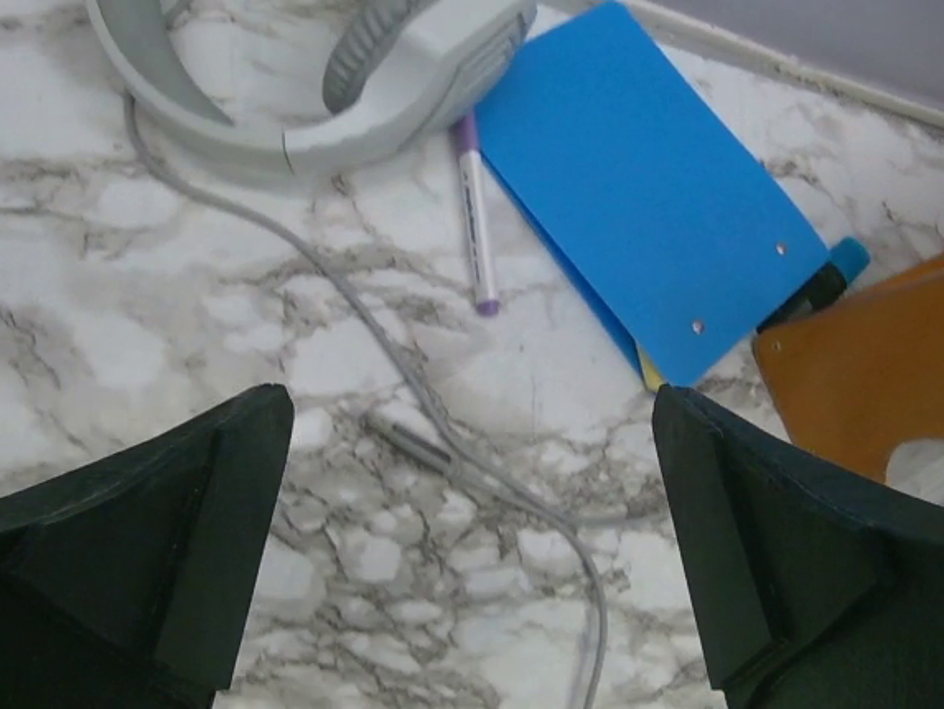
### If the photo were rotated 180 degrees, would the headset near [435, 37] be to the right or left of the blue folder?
right

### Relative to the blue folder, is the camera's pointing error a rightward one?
no

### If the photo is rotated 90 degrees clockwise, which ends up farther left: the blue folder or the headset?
the blue folder

